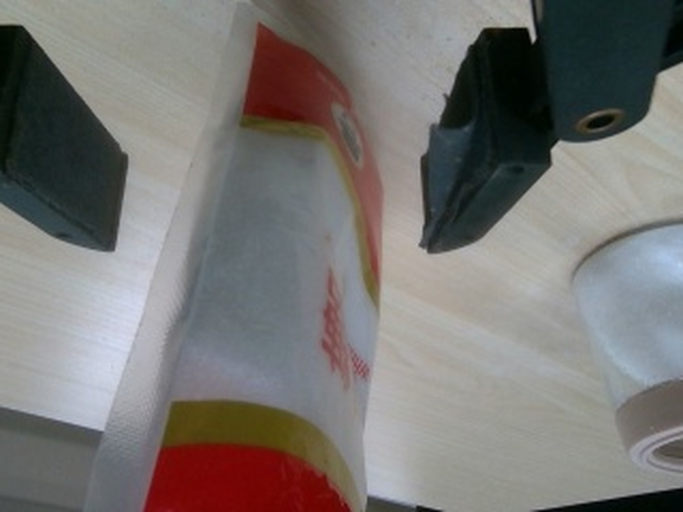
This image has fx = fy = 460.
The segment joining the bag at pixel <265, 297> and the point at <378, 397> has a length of 323 millimeters.
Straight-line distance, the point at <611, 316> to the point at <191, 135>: 211 millimeters.
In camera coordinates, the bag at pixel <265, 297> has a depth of 89 millimeters.
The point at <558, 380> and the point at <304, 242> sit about 329 millimeters from each other.
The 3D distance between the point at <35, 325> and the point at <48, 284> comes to 56 millimeters.
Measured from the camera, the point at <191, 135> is 197 millimeters away.
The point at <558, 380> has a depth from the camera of 363 millimeters.
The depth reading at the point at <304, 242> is 102 millimeters.
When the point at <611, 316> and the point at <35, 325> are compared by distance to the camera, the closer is the point at <611, 316>.
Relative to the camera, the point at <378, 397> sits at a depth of 389 millimeters.
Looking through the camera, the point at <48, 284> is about 279 millimeters away.
